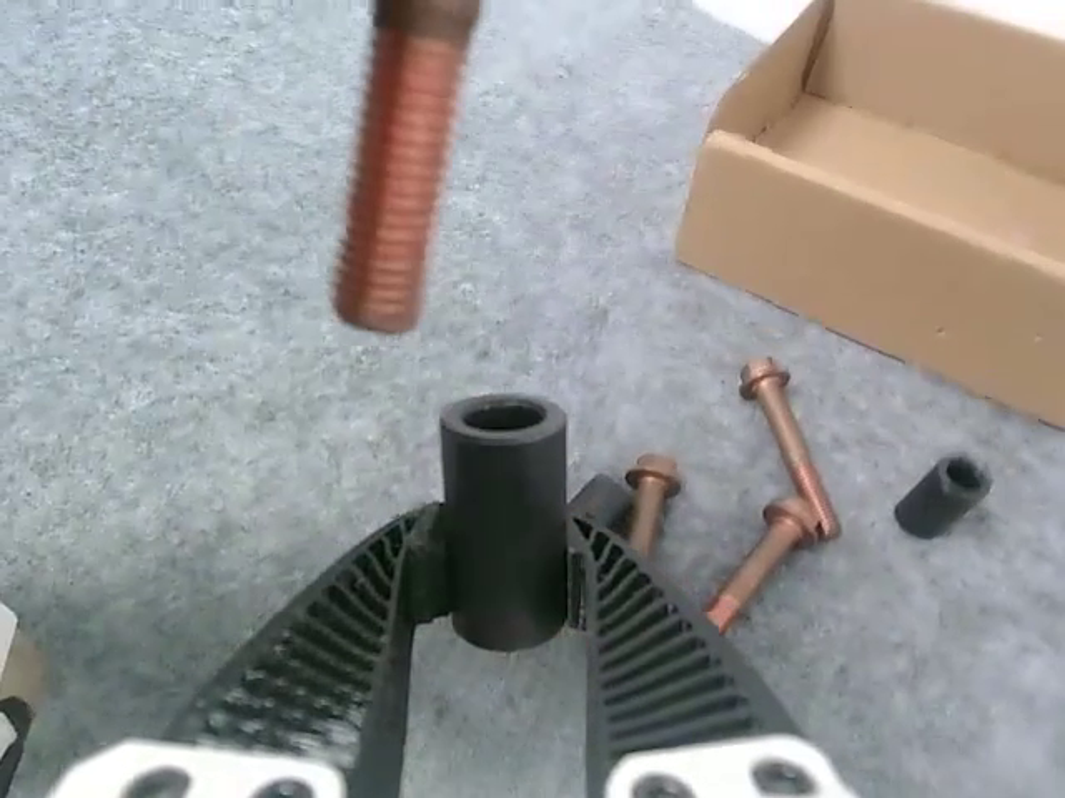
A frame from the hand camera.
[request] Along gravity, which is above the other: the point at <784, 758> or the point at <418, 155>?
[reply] It's the point at <418, 155>.
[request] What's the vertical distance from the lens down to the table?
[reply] It's 9.6 inches up.
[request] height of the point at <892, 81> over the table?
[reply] It's 0.9 inches up.
